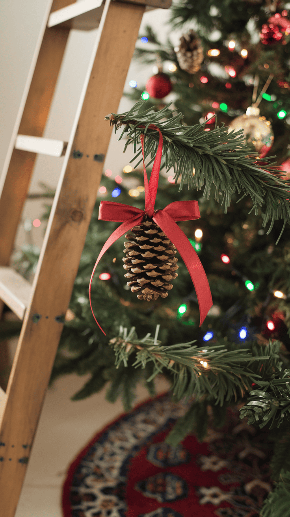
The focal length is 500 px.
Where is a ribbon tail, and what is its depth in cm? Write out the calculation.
Location: (109, 244)
Opposite edges: (93, 318), (142, 212)
Size in pixels = √((142 - 93)² + (318 - 212)²) = 117 px
Physical size ≈ 10.5 cm
Distance = focal length × physical size / size in pixels = 500 × 10.5 / 117 = 44.9 cm
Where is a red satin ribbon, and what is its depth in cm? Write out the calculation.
Location: (163, 223)
Opposite edges: (142, 135), (207, 313)
Size in pixels = √((207 - 142)² + (313 - 135)²) = 189 px
Physical size ≈ 17.0 cm
Distance = focal length × physical size / size in pixels = 500 × 17.0 / 189 = 45.0 cm
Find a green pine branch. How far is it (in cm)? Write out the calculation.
Location: (199, 366)
Opposite edges: (116, 352), (271, 378)
Size in pixels = √((271 - 116)² + (378 - 352)²) = 157 px
Physical size ≈ 16.5 cm
Distance = focal length × physical size / size in pixels = 500 × 16.5 / 157 = 52.5 cm
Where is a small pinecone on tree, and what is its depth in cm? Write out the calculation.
Location: (150, 261)
Opposite edges: (145, 221), (153, 298)
Size in pixels = √((153 - 145)² + (298 - 221)²) = 77 px
Physical size ≈ 7.2 cm
Distance = focal length × physical size / size in pixels = 500 × 7.2 / 77 = 46.8 cm
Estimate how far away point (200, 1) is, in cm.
85.6
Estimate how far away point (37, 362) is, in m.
0.606
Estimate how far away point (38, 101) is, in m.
0.755
